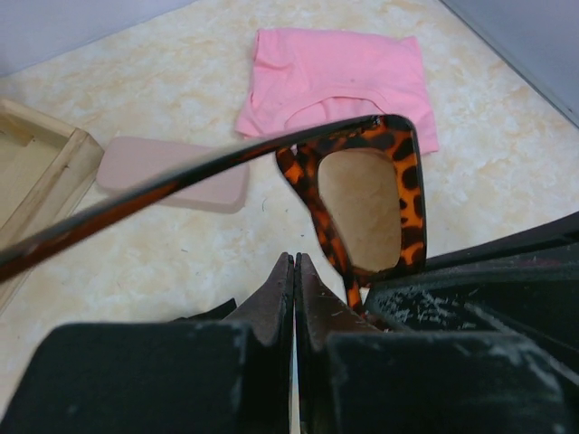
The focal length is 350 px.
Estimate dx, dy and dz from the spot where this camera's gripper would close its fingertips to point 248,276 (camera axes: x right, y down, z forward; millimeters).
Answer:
(-51, 44, 234)

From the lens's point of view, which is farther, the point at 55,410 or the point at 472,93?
the point at 472,93

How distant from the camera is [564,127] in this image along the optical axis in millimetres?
476

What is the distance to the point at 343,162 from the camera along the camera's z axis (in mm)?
125

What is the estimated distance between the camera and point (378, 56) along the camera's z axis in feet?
1.554

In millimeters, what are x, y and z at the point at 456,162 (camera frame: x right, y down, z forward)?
(207, -71, 448)

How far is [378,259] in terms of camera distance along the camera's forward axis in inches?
5.29

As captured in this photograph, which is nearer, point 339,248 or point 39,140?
point 339,248

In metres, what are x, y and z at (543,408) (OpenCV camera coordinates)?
(0.021, 0.016, 0.029)

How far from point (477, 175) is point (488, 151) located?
0.043 m

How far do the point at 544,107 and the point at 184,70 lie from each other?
1.649ft

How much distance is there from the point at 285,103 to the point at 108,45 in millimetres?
272

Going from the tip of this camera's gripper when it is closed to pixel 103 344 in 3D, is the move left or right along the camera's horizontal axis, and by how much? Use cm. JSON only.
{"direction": "left", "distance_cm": 1.9}

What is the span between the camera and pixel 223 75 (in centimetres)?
48.1

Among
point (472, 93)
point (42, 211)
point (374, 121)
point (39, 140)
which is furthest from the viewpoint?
point (472, 93)

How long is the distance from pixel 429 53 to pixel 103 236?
501 mm

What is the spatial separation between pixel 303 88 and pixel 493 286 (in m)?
0.402

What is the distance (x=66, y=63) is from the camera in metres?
0.476

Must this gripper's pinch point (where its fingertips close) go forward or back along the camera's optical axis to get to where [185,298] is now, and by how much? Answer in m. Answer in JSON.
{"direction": "forward", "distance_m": 0.223}

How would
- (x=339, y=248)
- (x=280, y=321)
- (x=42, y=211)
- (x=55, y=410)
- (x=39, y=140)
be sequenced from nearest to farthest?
(x=55, y=410) < (x=280, y=321) < (x=339, y=248) < (x=42, y=211) < (x=39, y=140)

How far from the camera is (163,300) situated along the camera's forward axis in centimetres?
37.0

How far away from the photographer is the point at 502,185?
1.441 ft

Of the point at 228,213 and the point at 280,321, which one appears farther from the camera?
the point at 228,213

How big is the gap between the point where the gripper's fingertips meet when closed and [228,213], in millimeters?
270

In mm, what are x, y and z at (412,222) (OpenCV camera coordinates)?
(41, 2, 123)

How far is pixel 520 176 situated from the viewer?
445 millimetres

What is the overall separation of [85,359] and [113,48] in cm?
57.2
